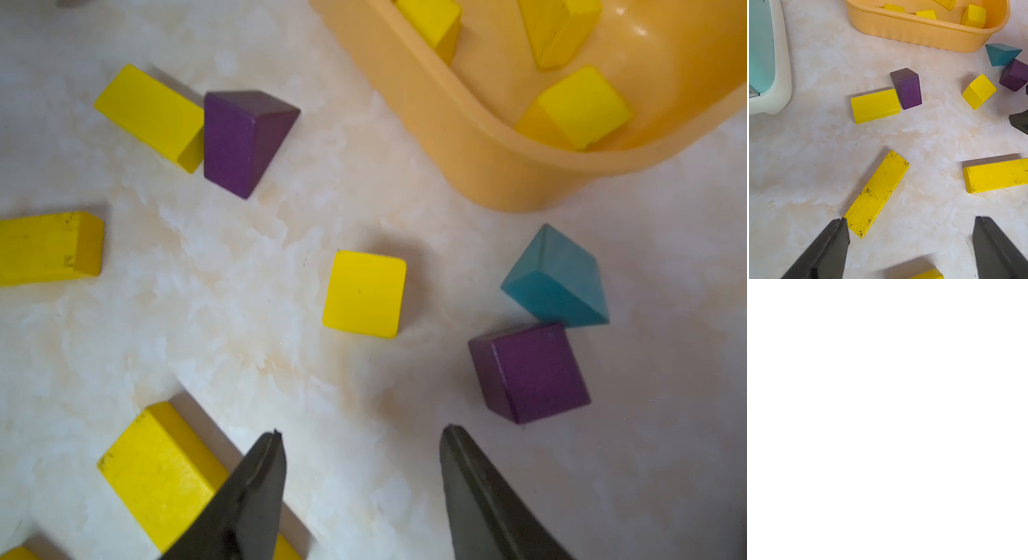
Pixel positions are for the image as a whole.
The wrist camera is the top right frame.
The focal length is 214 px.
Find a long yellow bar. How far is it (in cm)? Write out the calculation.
Position in the image: (876, 193)
Opposite edges: (864, 186), (887, 200)
Size in pixels = √((887 − 864)² + (200 − 186)²) = 27 px
Physical size ≈ 2.9 cm
Depth = focal length × physical size ÷ size in pixels = 214 × 2.9 ÷ 27 = 23.0 cm
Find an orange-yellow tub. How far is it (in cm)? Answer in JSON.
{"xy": [915, 32], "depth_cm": 30.5}
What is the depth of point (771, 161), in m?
0.25
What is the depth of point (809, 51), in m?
0.31
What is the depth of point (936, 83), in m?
0.32
